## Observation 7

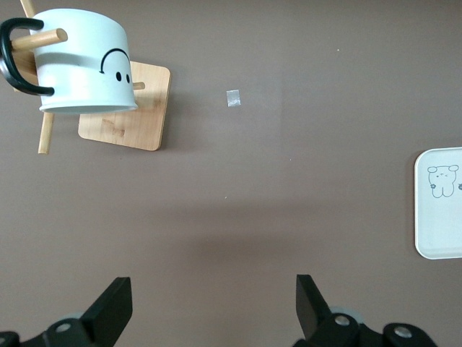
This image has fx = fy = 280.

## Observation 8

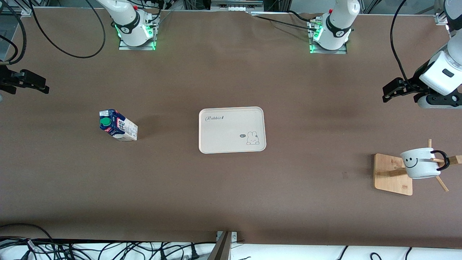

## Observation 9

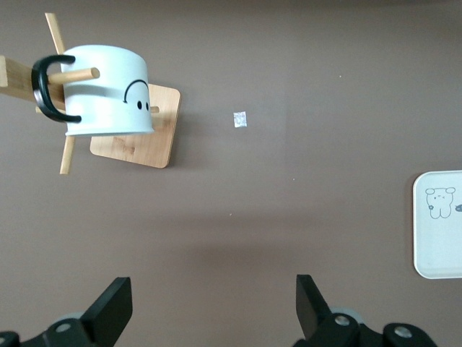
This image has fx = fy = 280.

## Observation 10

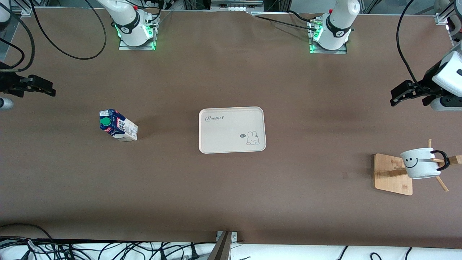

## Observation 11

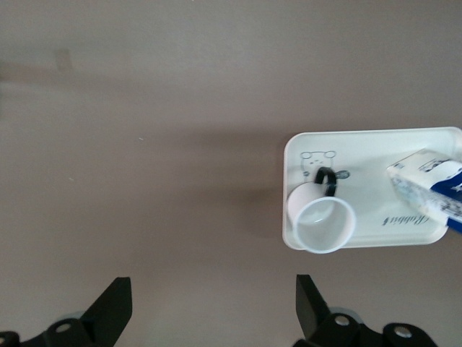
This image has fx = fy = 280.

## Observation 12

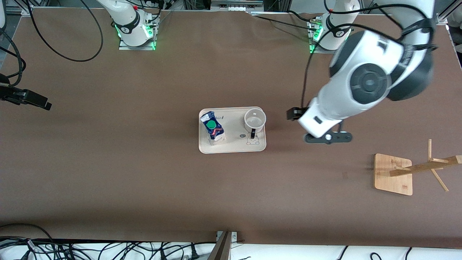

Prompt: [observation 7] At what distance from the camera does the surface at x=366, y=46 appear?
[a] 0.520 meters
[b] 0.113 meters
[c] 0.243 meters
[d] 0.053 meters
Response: [a]

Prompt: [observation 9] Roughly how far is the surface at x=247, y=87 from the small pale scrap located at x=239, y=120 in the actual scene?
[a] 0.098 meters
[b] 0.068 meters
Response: [b]

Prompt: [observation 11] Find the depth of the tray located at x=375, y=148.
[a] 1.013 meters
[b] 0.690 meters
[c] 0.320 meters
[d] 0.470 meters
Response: [d]

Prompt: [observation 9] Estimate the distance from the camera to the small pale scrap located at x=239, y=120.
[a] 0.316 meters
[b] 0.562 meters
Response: [b]

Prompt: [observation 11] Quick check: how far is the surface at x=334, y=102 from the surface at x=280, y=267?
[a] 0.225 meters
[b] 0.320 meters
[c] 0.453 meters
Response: [b]

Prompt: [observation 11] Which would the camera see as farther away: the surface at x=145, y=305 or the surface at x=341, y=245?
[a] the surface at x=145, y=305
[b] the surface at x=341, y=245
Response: [a]

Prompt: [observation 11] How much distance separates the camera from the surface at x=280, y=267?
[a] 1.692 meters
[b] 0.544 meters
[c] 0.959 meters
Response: [b]

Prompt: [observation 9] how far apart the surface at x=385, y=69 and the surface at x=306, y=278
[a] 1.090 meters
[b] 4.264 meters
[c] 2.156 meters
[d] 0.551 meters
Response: [d]

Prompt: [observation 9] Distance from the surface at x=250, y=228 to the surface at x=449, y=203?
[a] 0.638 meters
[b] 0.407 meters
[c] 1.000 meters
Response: [b]

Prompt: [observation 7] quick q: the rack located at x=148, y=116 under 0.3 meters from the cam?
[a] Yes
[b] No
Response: [b]

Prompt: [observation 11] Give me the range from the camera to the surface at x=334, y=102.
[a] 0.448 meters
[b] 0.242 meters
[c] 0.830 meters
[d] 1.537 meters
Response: [a]

